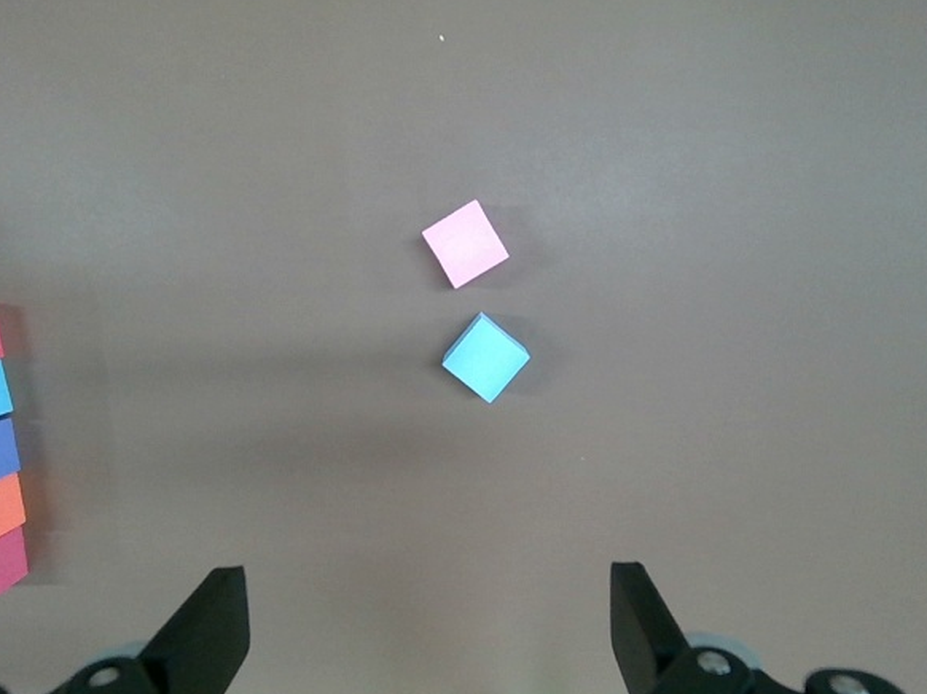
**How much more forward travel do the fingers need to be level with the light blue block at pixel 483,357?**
42.8 centimeters.

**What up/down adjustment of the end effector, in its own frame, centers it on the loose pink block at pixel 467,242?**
11.2 centimeters up.

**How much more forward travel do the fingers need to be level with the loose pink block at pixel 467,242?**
42.4 centimeters.

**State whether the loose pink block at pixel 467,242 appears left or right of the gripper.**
Right.

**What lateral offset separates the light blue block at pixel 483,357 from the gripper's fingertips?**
2.7 centimeters to the right.

